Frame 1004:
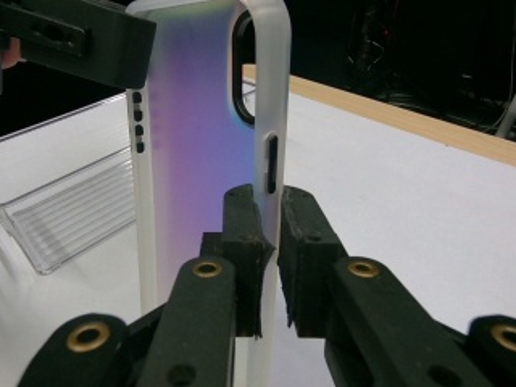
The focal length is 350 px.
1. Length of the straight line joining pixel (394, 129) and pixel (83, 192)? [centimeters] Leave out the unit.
35.9
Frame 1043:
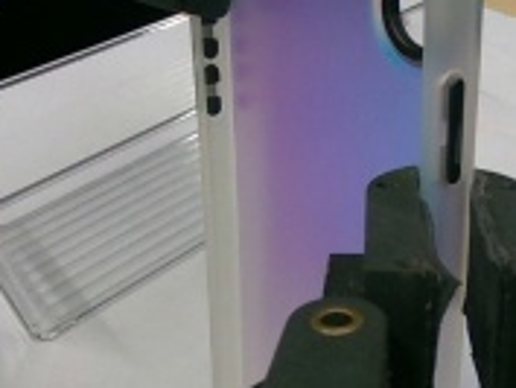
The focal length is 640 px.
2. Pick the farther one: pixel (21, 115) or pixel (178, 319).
pixel (21, 115)
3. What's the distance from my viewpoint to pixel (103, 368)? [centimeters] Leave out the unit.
27.9
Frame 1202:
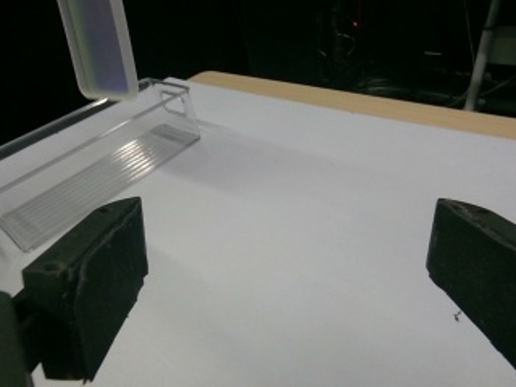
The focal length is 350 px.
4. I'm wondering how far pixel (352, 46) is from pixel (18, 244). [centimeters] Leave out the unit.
199.6
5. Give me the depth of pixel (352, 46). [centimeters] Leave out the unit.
196.8
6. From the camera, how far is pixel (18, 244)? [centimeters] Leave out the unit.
35.5
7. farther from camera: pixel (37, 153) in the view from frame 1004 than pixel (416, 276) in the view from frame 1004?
yes
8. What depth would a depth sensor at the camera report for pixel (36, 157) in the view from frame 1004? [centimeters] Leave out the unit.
38.7
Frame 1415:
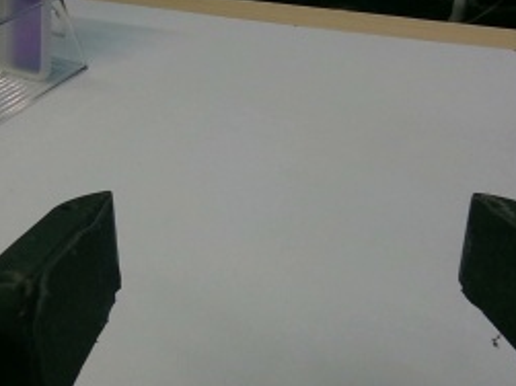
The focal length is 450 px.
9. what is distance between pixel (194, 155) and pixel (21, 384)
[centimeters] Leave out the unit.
25.5
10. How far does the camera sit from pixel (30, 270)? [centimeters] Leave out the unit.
6.4
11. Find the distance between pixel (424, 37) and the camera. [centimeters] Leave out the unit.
44.3
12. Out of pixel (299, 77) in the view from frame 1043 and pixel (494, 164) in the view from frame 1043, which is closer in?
pixel (299, 77) in the view from frame 1043
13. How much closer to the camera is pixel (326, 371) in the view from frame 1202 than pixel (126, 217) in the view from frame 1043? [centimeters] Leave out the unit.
13.2
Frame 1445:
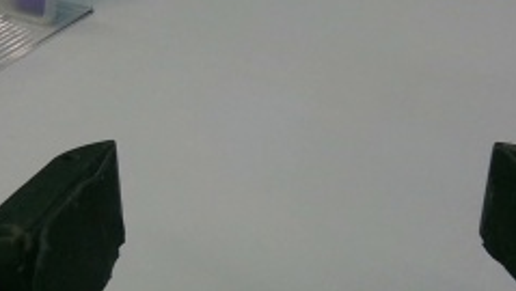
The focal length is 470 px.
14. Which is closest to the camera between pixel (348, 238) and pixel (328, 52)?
pixel (348, 238)
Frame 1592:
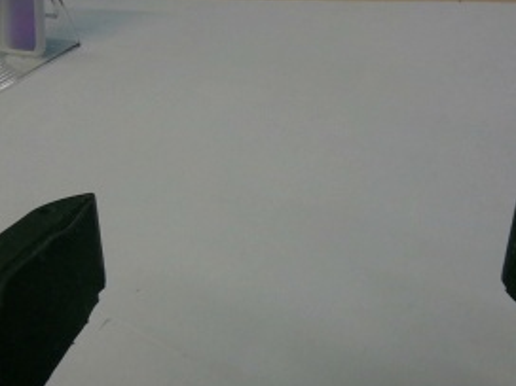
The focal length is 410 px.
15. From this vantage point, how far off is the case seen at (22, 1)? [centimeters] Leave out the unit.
40.7
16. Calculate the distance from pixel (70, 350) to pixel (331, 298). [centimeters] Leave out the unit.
11.1
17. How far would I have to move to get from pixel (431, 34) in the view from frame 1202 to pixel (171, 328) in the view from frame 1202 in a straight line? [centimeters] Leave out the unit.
190.1
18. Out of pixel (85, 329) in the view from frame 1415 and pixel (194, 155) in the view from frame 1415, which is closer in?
pixel (85, 329) in the view from frame 1415
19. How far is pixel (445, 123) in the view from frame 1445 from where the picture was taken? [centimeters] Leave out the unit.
27.2
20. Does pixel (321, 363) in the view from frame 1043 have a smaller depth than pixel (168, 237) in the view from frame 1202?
yes
